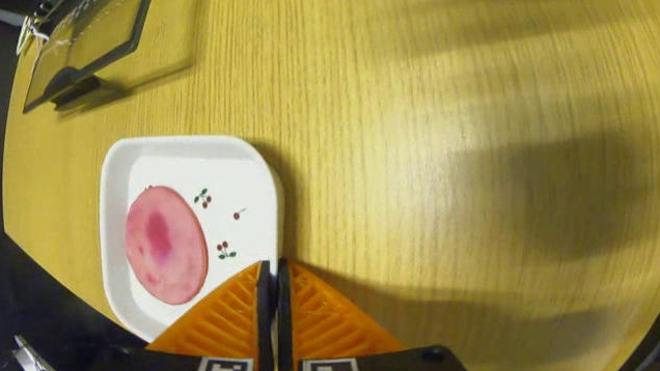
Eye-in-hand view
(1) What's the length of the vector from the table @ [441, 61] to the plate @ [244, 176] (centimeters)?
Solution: 11.5 cm
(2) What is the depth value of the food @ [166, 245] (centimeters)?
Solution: 18.7 cm
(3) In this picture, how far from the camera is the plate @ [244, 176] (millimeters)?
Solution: 168 mm
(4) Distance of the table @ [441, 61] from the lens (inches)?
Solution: 5.1 in
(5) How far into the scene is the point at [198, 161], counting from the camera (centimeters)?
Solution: 18.0 cm
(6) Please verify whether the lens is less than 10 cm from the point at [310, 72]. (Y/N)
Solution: N
